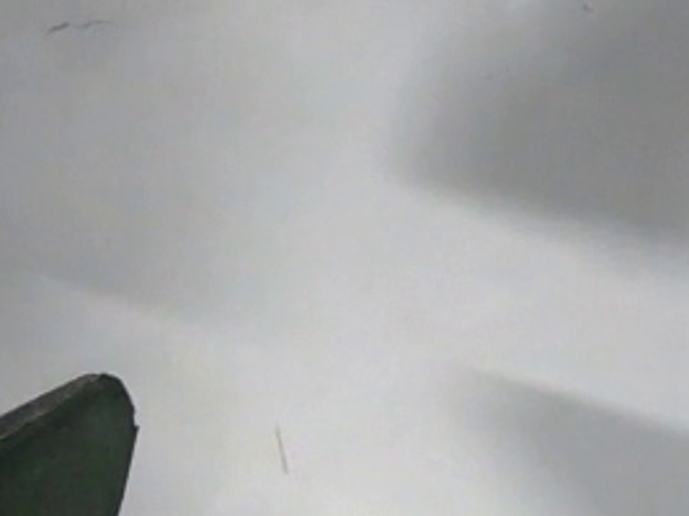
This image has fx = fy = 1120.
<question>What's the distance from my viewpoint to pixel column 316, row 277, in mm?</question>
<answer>205</answer>
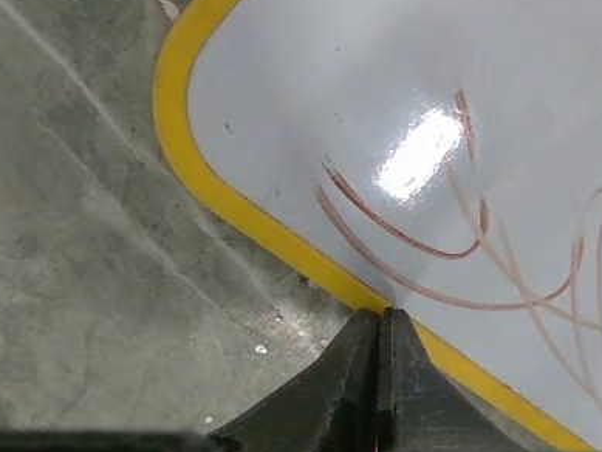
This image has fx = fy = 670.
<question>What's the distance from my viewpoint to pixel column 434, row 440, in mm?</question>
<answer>76</answer>
